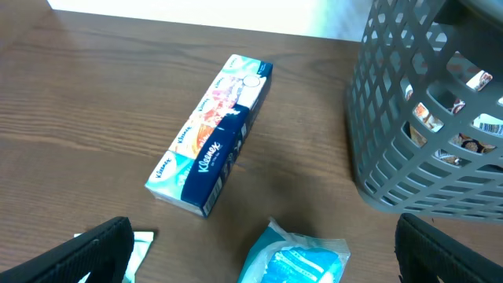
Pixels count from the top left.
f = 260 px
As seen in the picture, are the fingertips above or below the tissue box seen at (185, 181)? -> below
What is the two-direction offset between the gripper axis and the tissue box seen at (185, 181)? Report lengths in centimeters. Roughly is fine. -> 8 cm left, 10 cm down
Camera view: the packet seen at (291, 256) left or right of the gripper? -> right
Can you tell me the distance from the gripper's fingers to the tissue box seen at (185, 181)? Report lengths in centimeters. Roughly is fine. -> 22 cm
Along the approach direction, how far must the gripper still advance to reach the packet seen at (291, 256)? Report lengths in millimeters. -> 100 mm
